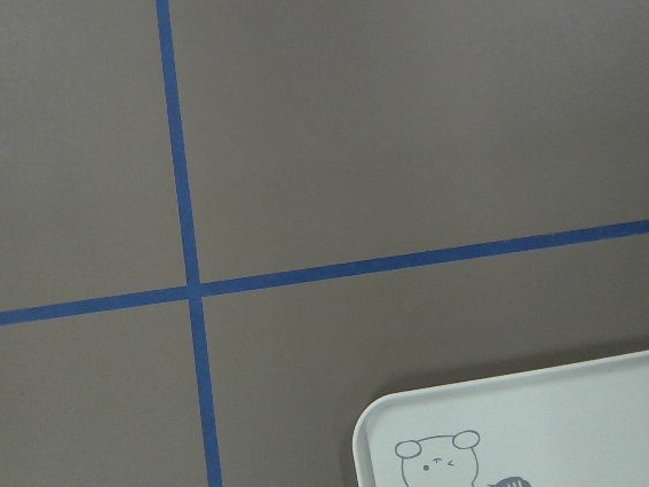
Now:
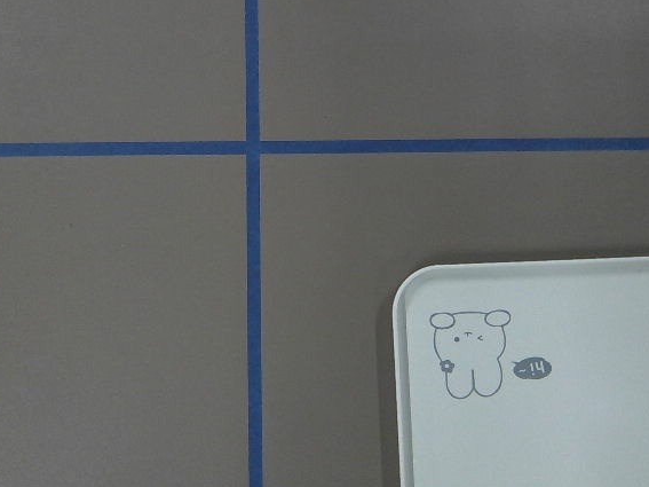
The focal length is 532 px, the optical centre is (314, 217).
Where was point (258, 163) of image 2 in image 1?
[201, 306]
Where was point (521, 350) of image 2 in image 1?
[495, 471]
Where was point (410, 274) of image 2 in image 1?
[367, 406]
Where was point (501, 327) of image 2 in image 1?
[471, 448]
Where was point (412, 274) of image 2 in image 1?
[369, 406]
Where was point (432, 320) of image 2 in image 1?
[397, 450]
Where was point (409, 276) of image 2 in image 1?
[366, 408]
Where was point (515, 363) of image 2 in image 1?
[491, 486]
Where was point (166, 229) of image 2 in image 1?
[116, 386]
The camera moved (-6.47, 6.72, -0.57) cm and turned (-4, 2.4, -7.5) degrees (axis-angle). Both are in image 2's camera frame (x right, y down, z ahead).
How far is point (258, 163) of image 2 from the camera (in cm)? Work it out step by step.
Match in image 1: (201, 306)
Lens distortion: small
Corrected for the turn = (201, 306) rotated by (4, -2.4, 7.5) degrees = (170, 252)
Shift in y = 252 - 163 = 89 px
Pixels from centre = 252 - 217 = 35 px
Depth = (focal length * move down - pixels from centre * move ahead) / shift = (532 * 6.72 - 35 * (-0.57)) / 89 = (3575.04 - (-19.95)) / 89 = 3594.99 / 89 = 40.4 cm
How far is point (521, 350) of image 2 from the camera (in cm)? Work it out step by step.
Match in image 1: (495, 471)
Lens distortion: small
Corrected for the turn = (495, 471) rotated by (4, -2.4, 7.5) degrees = (435, 443)
Shift in y = 443 - 350 = 93 px
Pixels from centre = 443 - 217 = 226 px
Depth = (focal length * move down - pixels from centre * move ahead) / shift = (532 * 6.72 - 226 * (-0.57)) / 93 = (3575.04 - (-128.82)) / 93 = 3703.86 / 93 = 39.8 cm
